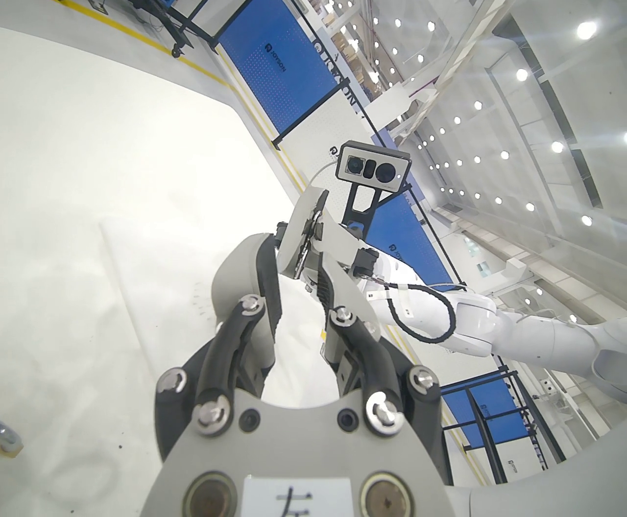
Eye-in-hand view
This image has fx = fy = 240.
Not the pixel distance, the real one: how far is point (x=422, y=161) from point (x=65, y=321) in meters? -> 7.54 m
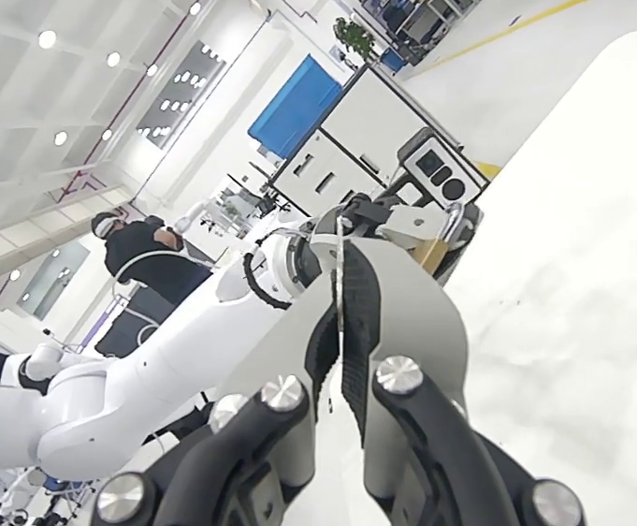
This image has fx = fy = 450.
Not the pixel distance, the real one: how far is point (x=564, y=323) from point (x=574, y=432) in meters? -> 0.09 m
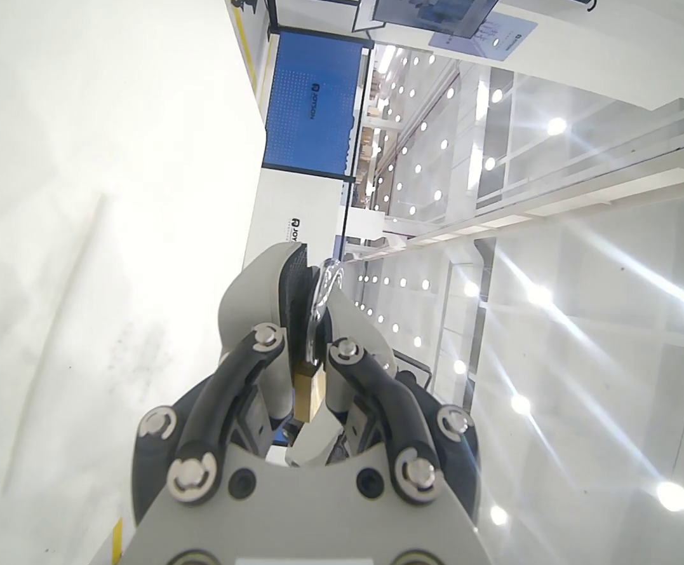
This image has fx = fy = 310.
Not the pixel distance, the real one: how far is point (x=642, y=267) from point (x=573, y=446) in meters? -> 3.27 m
